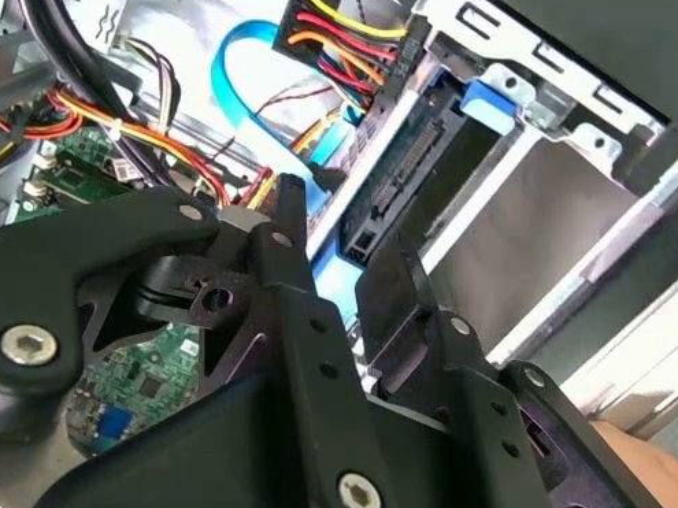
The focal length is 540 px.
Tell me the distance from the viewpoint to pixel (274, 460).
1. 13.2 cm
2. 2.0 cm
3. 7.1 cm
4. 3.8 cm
3. 7.1 cm
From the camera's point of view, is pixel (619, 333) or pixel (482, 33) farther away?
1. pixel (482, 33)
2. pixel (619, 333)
2. pixel (619, 333)
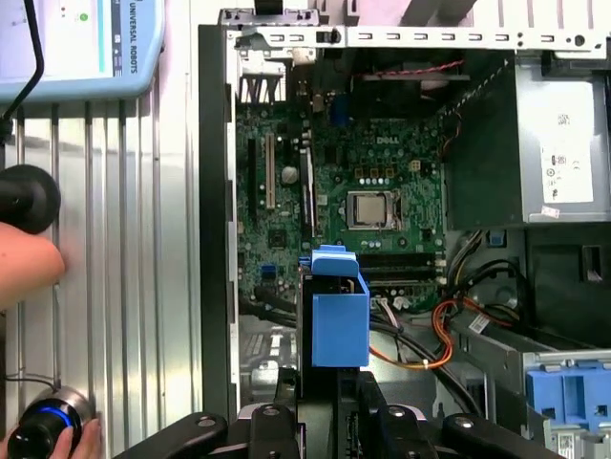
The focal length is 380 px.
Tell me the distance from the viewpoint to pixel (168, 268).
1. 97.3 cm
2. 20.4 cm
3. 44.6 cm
3. 44.6 cm
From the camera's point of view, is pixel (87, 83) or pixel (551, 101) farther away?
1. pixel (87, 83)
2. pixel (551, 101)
1. pixel (87, 83)
